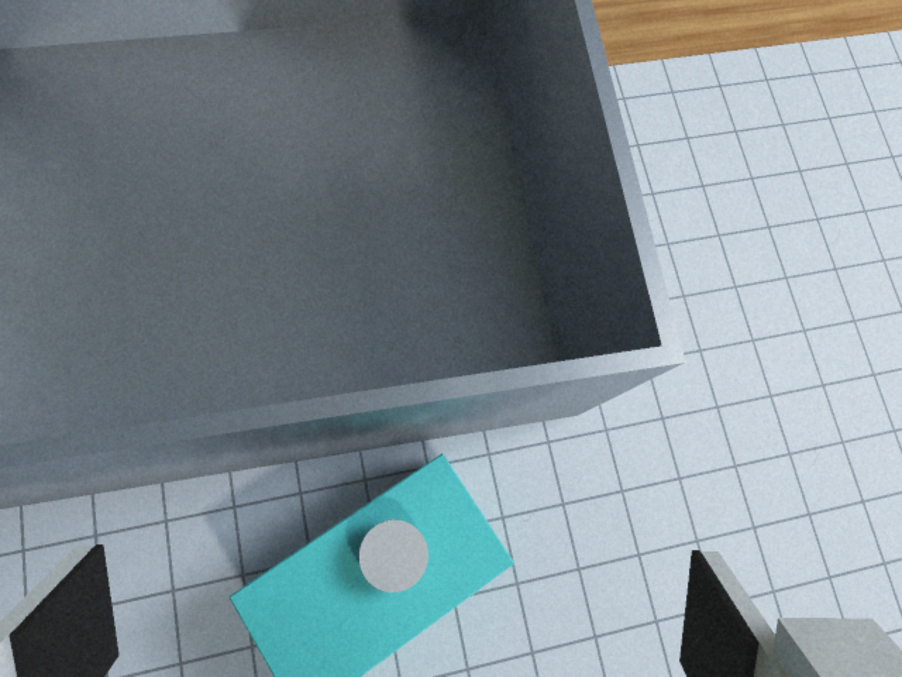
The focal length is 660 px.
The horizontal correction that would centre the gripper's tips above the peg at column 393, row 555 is 0.5 cm.
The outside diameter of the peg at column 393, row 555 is 1.9 cm.
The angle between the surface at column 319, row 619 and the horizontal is 0 degrees.
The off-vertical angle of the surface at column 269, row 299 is 90 degrees.
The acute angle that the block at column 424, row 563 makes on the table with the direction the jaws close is 34 degrees.
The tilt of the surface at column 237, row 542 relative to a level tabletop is 0 degrees.
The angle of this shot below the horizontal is 74 degrees.
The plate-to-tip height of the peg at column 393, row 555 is 0.7 cm.
